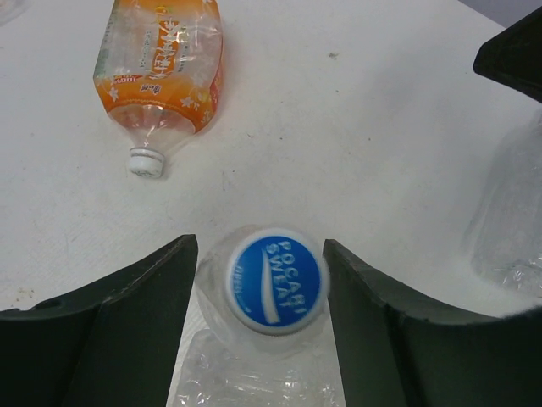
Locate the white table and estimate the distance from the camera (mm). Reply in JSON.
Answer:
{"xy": [364, 127], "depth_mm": 353}

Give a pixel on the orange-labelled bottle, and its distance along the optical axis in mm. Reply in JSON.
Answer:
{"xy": [162, 68], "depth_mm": 315}

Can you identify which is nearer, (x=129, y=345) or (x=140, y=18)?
(x=129, y=345)

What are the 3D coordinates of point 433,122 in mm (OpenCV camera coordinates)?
(177, -91, 356)

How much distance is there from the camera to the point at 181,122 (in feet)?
1.048

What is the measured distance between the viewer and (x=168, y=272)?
0.115 meters

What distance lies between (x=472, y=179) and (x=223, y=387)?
307 millimetres

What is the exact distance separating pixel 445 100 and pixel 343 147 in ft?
0.440

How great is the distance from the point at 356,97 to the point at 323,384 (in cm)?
28.6

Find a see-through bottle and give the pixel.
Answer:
(508,220)

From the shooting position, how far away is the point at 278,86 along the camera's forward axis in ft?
1.210

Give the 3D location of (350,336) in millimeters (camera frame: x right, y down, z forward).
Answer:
(25, 40, 103)

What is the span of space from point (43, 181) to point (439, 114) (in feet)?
1.370

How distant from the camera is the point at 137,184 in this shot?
1.072 feet

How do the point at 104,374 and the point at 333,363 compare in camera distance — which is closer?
the point at 104,374

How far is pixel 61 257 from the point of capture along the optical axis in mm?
301

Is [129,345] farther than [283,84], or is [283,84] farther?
[283,84]

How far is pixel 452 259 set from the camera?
12.06 inches

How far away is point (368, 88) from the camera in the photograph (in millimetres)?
369

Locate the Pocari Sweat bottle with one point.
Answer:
(278,280)

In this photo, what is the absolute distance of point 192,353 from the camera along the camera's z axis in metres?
0.276
